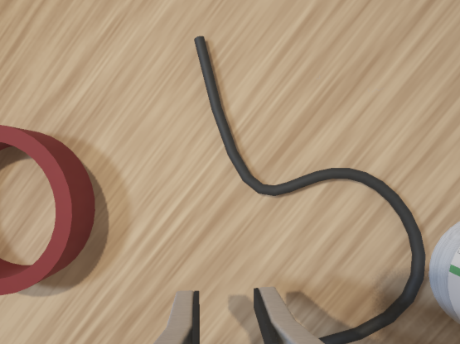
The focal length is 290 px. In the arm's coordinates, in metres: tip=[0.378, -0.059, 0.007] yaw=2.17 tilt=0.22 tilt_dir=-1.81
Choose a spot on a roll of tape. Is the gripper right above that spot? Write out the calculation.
Roll of tape: pixel (69, 198)
Spot straight below the gripper: (230, 267)
Error right in the picture ≈ -0.084 m
Error up in the picture ≈ 0.044 m
Picture right, in the arm's axes = (cos(yaw), sin(yaw)) = (cos(2.17), sin(2.17)) = (-0.564, 0.826)
Picture up, in the arm's axes = (-sin(yaw), cos(yaw)) = (-0.826, -0.564)
Move = error right × picture right + error up × picture up = -0.084 × (-0.564, 0.826) + 0.044 × (-0.826, -0.564) = (0.011, -0.094) m
New position = tip + move = (0.378, -0.059) + (0.011, -0.094) = (0.389, -0.153) m
Distance to move = √(0.011² + (-0.094)²) = 0.095 m
Lined up (within 0.02 m)? 0.095 ≥ 0.02, so no
